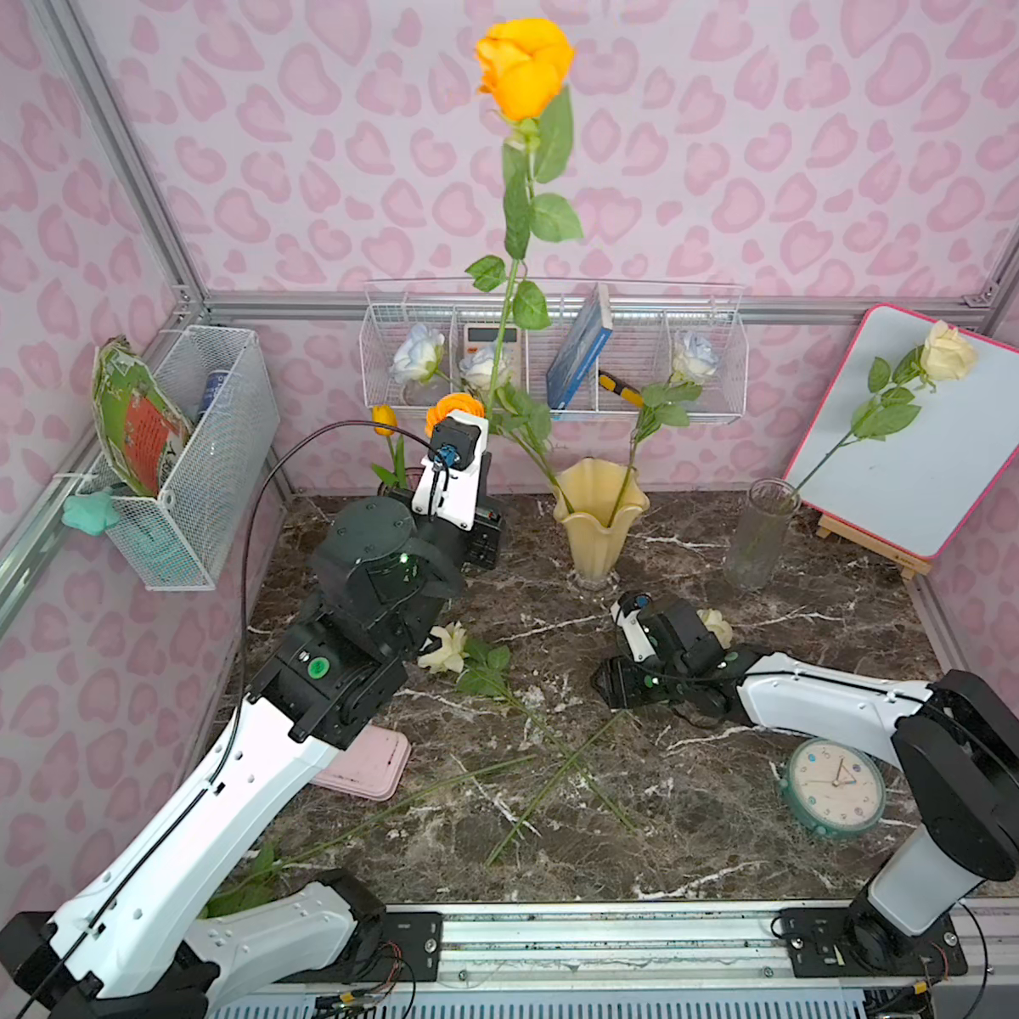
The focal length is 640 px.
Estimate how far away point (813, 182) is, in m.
0.86
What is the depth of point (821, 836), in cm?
81.3
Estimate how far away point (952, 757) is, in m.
0.46
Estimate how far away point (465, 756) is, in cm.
90.5
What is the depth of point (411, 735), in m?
0.92
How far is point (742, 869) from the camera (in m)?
0.81
